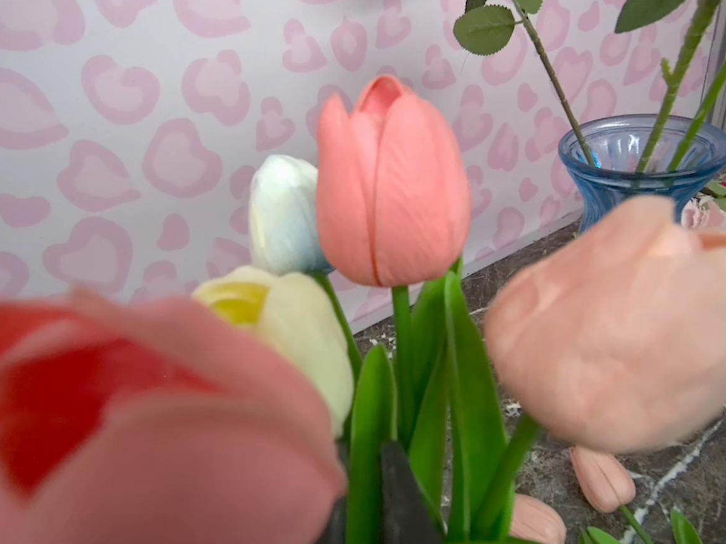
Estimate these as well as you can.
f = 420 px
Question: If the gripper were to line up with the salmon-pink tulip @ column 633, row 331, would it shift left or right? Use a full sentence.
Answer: The lateral correction needed for the salmon-pink tulip @ column 633, row 331 is to the right.

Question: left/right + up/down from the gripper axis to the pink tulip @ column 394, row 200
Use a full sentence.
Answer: The sideways and vertical offset from the gripper's axis to the pink tulip @ column 394, row 200 is 6 millimetres right and 54 millimetres up.

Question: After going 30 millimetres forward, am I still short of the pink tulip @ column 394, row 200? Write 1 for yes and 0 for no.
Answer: 0

